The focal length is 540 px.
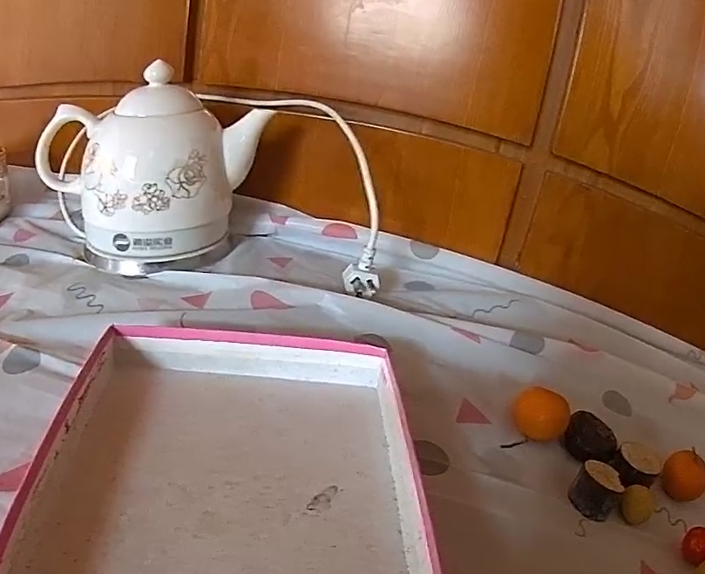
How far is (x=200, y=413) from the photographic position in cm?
30.5

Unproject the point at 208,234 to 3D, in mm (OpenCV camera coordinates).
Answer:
(-135, -54, 501)

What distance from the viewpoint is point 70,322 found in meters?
0.375

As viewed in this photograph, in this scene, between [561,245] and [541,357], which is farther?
[561,245]

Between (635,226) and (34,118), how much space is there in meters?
0.757

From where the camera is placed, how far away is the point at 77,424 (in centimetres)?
26.3

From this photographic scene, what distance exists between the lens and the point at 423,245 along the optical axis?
0.565 m

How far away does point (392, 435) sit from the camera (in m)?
0.303

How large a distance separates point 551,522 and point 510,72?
1.366 ft

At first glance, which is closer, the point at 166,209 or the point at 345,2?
the point at 166,209

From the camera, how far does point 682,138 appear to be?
1.541ft

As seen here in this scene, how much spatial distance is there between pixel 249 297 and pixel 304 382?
0.105 meters

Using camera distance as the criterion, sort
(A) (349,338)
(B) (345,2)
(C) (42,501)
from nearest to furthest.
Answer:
(C) (42,501)
(A) (349,338)
(B) (345,2)

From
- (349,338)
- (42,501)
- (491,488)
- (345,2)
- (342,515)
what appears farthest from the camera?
(345,2)

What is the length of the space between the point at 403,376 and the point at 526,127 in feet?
0.990

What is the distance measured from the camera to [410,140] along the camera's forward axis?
0.548 m

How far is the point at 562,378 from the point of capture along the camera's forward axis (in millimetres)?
430

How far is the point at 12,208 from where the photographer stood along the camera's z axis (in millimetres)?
596

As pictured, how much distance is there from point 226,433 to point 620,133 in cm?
47.1

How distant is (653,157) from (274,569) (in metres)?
0.519

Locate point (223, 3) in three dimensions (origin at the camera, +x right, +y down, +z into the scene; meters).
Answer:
(-0.129, -0.325, 0.529)

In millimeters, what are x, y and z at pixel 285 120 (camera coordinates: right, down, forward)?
(-68, -185, 567)

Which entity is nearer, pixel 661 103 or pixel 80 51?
pixel 661 103
